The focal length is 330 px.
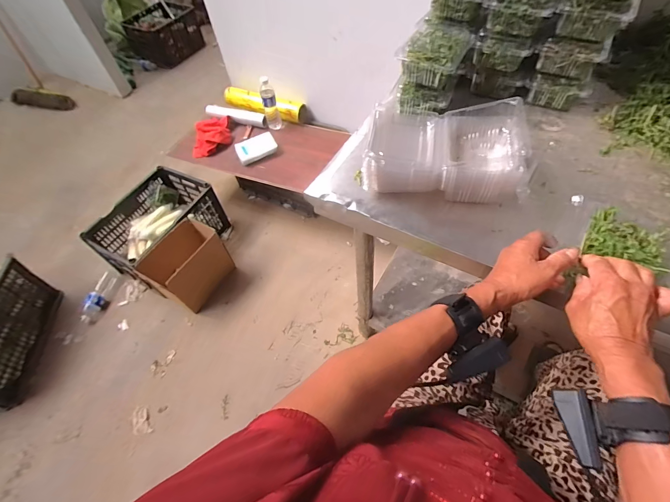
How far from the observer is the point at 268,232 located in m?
1.56

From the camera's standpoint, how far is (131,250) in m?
1.36

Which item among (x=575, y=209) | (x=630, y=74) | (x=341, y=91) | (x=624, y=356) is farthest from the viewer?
(x=341, y=91)

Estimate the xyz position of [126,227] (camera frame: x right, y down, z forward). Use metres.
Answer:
(-0.891, -0.102, 1.404)

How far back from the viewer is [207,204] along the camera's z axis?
138.6 centimetres

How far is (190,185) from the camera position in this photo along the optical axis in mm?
1458

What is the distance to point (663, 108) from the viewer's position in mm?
603

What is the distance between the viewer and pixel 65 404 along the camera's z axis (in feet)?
3.86

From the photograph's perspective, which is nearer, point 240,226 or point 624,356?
point 624,356

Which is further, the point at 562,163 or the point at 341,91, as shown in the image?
the point at 341,91

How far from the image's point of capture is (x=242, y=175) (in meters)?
1.35

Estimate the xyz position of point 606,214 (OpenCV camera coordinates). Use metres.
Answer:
(0.373, -0.051, 0.450)

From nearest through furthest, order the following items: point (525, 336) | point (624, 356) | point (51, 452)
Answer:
point (624, 356), point (525, 336), point (51, 452)

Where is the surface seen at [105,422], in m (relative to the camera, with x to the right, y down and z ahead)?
(-0.800, 0.597, 1.141)

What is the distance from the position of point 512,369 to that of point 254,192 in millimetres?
1304

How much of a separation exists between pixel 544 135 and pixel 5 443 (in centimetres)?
185.0

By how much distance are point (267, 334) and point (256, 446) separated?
108.2 centimetres

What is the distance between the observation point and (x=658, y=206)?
1.709 feet

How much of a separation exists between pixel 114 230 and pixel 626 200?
63.74 inches

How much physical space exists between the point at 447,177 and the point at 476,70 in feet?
1.12

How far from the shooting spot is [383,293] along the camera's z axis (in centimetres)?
110.9

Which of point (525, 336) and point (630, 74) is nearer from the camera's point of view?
point (630, 74)

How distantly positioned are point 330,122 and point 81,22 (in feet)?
3.96
